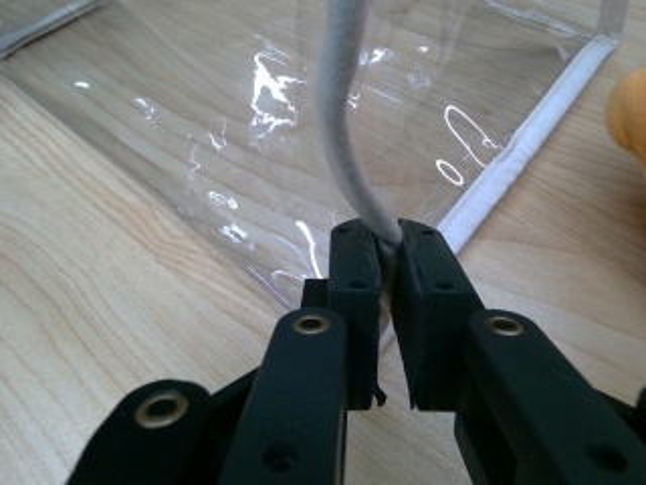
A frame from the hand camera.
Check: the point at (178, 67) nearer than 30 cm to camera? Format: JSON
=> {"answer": true}
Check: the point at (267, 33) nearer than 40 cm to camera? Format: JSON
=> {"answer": true}
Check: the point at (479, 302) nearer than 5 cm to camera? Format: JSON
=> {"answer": false}
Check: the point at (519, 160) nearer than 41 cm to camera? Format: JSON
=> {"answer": true}
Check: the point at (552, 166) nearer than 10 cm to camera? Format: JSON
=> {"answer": false}
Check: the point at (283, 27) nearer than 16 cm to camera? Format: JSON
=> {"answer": false}
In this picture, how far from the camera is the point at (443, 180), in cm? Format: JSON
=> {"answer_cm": 16.3}
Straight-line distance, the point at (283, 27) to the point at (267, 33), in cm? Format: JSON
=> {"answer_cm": 0.9}
